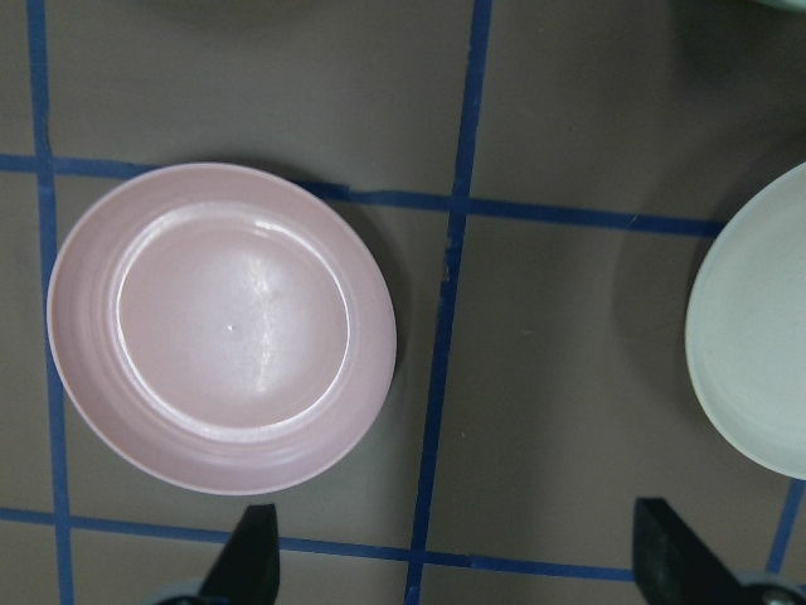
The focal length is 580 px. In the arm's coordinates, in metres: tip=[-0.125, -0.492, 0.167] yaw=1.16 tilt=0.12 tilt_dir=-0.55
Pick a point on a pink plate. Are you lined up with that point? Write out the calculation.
Pink plate: at (222, 320)
Where the gripper would land: (433, 322)
Offset right in the image ≈ -0.130 m
Offset up in the image ≈ 0.005 m
Image right, in the arm's axes = (cos(yaw), sin(yaw)) = (cos(1.16), sin(1.16)) = (0.399, 0.917)
Image up, in the arm's axes = (-sin(yaw), cos(yaw)) = (-0.917, 0.399)
Move = offset right * image right + offset up * image up = -0.130 * (0.399, 0.917) + 0.005 * (-0.917, 0.399) = (-0.056, -0.117) m
Goal = tip + move = (-0.125, -0.492) + (-0.056, -0.117) = (-0.181, -0.609) m
Length of the move = sqrt((-0.056)^2 + (-0.117)^2) = 0.130 m
Lined up (within 0.02 m)? 0.130 >= 0.02, so no
